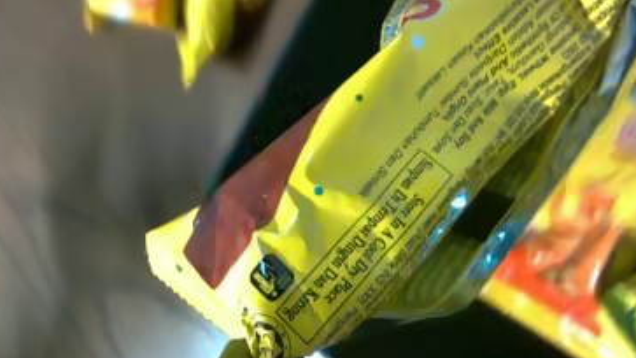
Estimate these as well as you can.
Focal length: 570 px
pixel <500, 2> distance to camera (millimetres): 100
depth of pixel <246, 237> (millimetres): 88
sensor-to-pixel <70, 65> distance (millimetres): 372
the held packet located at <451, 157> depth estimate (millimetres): 94
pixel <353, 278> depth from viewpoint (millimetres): 88
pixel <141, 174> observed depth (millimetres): 345
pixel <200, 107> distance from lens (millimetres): 326
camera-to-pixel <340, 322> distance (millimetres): 88
